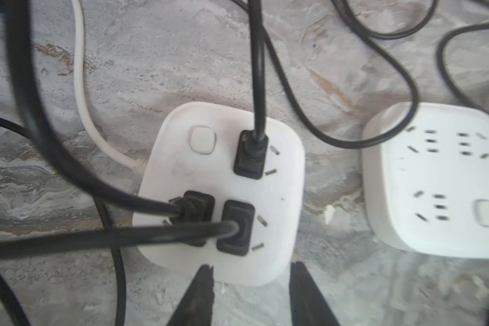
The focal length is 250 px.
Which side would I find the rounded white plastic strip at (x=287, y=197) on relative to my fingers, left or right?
Right

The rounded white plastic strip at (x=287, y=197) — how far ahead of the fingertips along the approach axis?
5.8 centimetres

